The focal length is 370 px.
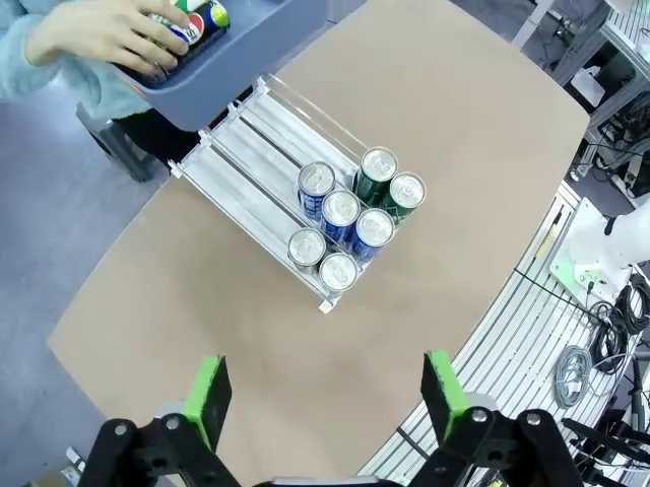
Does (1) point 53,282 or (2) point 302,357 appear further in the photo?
(1) point 53,282

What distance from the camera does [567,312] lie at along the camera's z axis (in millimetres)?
753

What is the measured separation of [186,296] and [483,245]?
1.768ft

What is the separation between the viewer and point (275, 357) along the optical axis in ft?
1.915

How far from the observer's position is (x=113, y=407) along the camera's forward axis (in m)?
0.550

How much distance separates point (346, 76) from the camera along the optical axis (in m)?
0.678

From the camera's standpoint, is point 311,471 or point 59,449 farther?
point 59,449

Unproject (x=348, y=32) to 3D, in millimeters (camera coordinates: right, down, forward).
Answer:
(47, -464, 701)

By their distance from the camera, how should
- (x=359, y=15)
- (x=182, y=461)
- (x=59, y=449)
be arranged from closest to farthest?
(x=182, y=461) < (x=359, y=15) < (x=59, y=449)

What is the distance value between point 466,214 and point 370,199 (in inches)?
8.32

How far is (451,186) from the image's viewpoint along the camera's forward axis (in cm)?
64.8

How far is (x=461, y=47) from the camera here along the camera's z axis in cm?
71.2

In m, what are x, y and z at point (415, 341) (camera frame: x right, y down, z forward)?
(0.151, 0.162, 0.597)

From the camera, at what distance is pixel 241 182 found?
627mm

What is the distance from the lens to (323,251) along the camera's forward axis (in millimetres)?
487

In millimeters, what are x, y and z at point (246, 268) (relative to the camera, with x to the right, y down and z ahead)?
(-137, 37, 607)

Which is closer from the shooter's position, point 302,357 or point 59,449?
point 302,357

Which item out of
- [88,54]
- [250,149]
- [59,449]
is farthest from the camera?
[59,449]

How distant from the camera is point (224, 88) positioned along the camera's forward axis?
1.203ft

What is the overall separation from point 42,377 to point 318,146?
1.753 metres

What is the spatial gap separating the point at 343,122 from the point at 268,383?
0.486m

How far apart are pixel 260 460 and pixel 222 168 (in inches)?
20.44

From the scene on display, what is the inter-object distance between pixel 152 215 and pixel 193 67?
308mm
